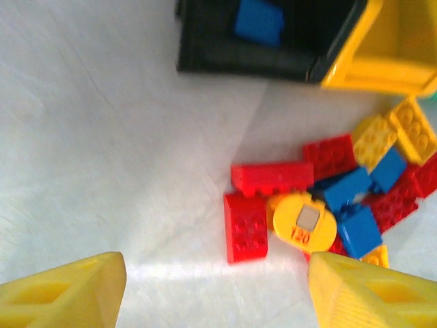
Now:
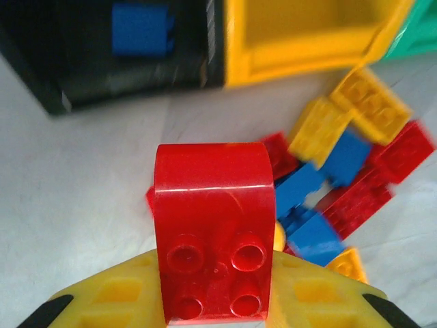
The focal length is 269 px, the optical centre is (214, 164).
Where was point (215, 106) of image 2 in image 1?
[295, 102]
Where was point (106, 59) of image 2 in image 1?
[220, 37]
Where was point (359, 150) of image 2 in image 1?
[398, 165]
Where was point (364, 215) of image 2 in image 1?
[394, 220]
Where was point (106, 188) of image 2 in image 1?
[191, 150]
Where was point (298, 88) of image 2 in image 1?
[359, 105]
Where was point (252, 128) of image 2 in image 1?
[320, 128]
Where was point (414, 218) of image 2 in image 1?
[422, 233]
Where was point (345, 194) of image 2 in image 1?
[383, 198]
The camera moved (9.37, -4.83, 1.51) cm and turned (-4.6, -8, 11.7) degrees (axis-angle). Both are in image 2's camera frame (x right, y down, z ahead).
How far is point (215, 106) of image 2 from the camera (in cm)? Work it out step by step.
Match in image 1: (295, 102)
Lens distortion: small
With the camera's turn undone = (295, 102) rotated by (4.6, 8, -11.7) degrees = (322, 55)
Shift in x = 322 - 215 = 107 px
Pixels from centre = 322 - 214 = 108 px
Depth = (focal length * move right - pixels from centre * move ahead) / shift = (269 * 9.37 - 108 * 1.51) / 107 = (2520.53 - 163.08) / 107 = 2357.45 / 107 = 22.0 cm
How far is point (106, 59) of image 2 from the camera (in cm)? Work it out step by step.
Match in image 1: (220, 37)
Lens distortion: small
With the camera's turn undone = (220, 37) rotated by (4.6, 8, -11.7) degrees = (229, 6)
Shift in x = 229 - 106 = 123 px
Pixels from centre = 229 - 214 = 15 px
Depth = (focal length * move right - pixels from centre * move ahead) / shift = (269 * 9.37 - 15 * 1.51) / 123 = (2520.53 - 22.65) / 123 = 2497.88 / 123 = 20.3 cm
